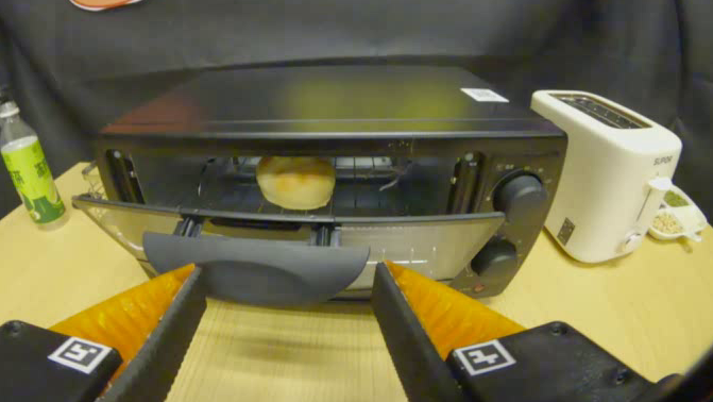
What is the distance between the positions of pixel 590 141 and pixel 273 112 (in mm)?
300

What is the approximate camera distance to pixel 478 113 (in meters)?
0.220

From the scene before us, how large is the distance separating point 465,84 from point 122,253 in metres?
0.425

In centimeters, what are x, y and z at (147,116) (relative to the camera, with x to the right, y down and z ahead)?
(-15.4, -6.8, 21.7)

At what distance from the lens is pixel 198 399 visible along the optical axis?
0.203 metres

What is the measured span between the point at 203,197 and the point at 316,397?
0.882 ft

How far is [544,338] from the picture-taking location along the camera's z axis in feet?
0.269

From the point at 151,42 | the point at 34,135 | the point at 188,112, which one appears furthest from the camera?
the point at 151,42

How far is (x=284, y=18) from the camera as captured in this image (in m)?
0.476

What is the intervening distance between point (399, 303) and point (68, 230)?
0.474 meters

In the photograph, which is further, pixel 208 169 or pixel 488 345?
pixel 208 169

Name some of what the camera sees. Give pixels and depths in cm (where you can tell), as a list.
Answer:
- pale golden bun (294, 181)
- green-labelled bottle (31, 171): 30.0 cm
- white toaster (604, 173)
- grey door handle (256, 272)
- table (286, 375): 23.7 cm
- toaster oven (338, 173)

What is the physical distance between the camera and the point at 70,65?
1.467 ft

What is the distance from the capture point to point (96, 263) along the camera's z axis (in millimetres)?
319

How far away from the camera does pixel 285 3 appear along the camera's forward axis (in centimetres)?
46.4

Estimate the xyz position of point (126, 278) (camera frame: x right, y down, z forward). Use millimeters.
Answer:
(-238, 107, 309)

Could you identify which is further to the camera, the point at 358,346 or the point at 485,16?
the point at 485,16

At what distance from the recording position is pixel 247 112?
0.727 feet
